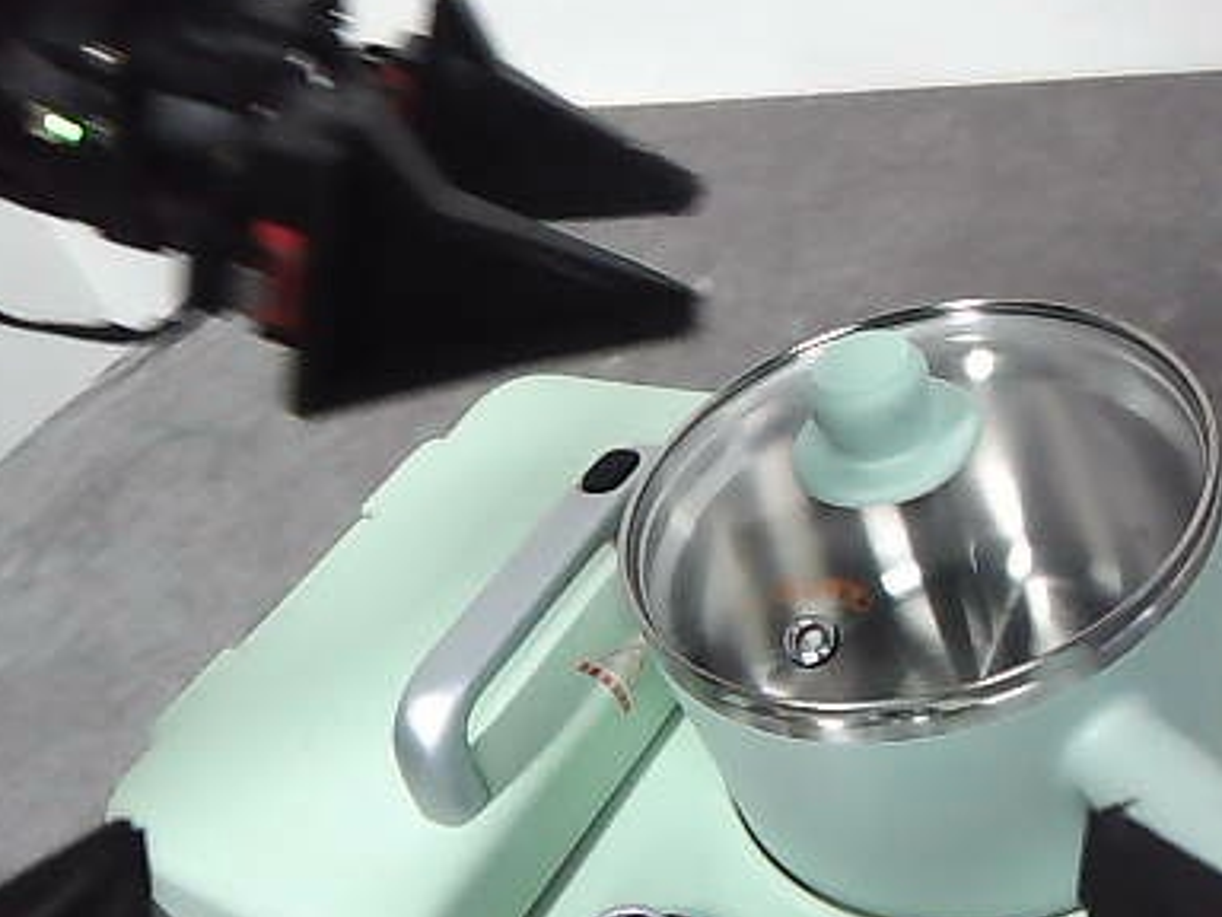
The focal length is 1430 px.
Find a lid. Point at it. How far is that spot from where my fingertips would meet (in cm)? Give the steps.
Where the fingertips would meet: at (625, 862), depth ~ 12.3 cm
Lid: at (940, 507), depth ~ 37.2 cm
Ahead = object depth - fingertip depth = 37.2 - 12.3 = 24.9 cm
Right of the fingertips ~ 8.4 cm
Down from the fingertips ~ -3.2 cm
Total distance = sqrt(ahead**2 + right**2 + down**2) = sqrt(24.9**2 + 8.4**2 + (-3.2)**2) = 26.5 cm
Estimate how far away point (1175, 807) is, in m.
0.32
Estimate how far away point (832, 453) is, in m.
0.37
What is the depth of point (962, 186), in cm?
75.2
